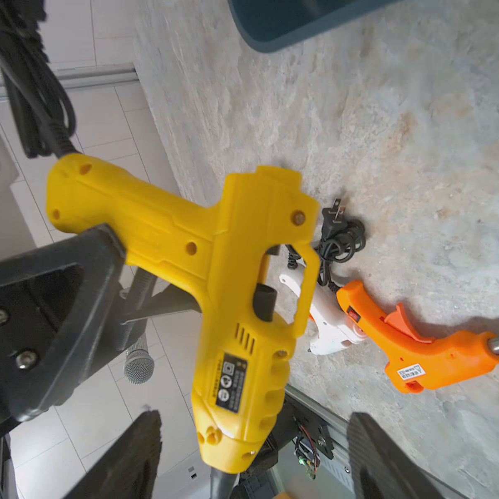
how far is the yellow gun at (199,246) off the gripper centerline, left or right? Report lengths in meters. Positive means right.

-0.022

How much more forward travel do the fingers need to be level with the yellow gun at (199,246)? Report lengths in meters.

0.038

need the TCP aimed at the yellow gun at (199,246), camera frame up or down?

up

